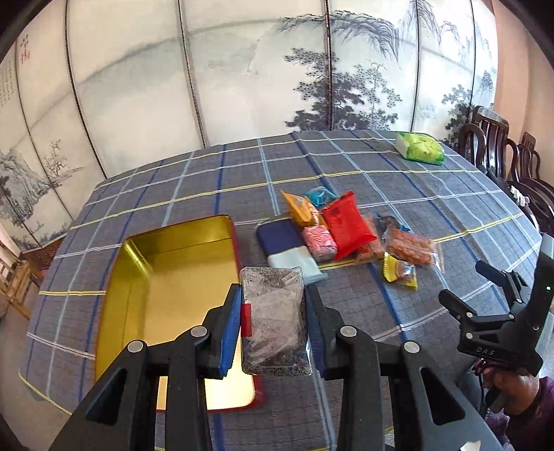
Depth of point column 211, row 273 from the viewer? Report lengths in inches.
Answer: I'd say 11.0 inches.
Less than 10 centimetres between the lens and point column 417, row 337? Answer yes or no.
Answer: no
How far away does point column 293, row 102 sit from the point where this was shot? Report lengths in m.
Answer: Somewhere near 0.712 metres.
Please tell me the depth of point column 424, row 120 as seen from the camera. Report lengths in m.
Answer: It's roughly 0.846 metres from the lens.
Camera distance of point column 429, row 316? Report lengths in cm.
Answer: Somewhere near 20.0 centimetres.
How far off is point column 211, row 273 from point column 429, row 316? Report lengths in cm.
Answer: It comes to 29.2 centimetres.
